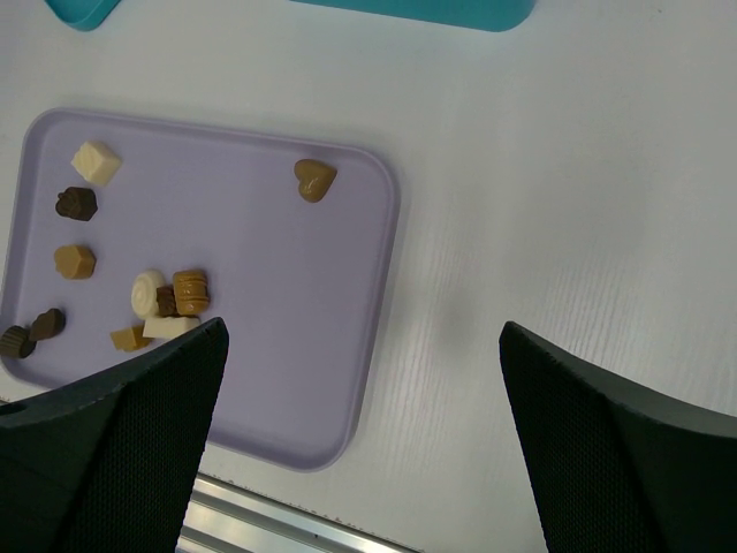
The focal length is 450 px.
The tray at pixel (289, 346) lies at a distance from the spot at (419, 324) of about 9.2 cm.
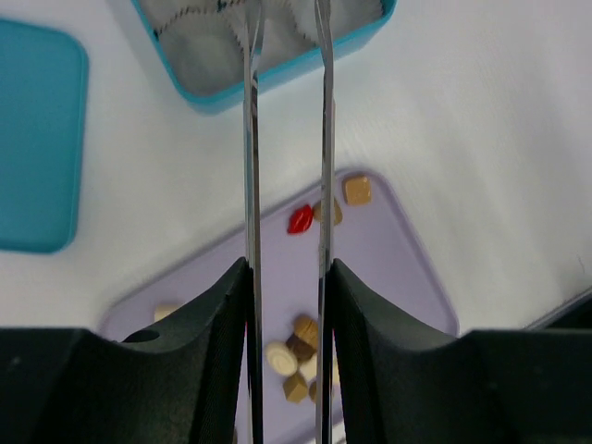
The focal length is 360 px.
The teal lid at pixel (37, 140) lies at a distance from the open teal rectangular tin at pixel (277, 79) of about 20.8 cm.
